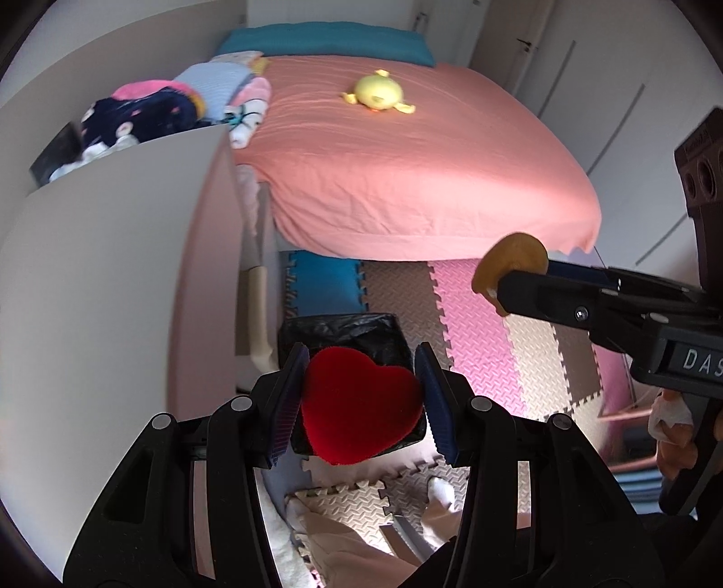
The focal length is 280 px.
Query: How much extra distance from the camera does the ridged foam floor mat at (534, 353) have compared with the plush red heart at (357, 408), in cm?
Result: 90.4 cm.
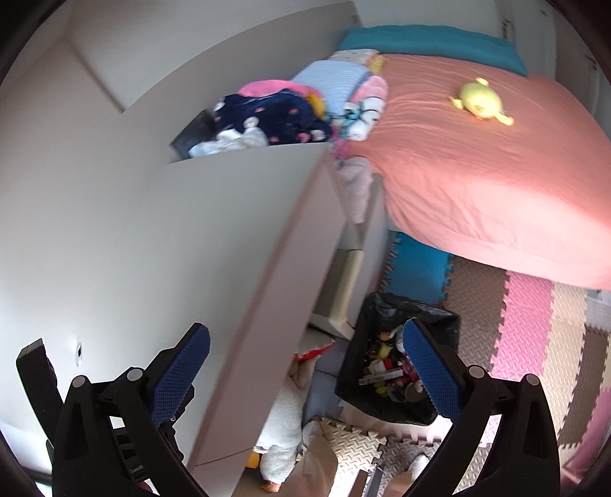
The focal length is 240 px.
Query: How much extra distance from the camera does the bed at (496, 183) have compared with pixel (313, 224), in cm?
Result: 16.1 cm.
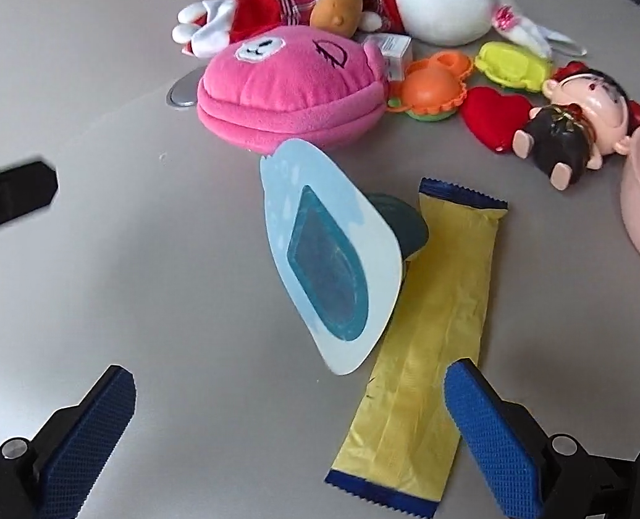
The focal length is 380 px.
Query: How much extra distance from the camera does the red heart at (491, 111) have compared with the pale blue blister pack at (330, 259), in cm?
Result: 5.3 cm.
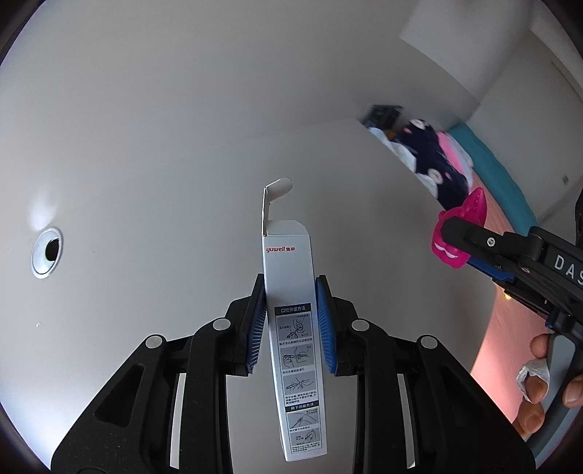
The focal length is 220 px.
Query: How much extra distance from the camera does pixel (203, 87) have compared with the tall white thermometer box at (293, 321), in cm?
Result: 9.9 cm.
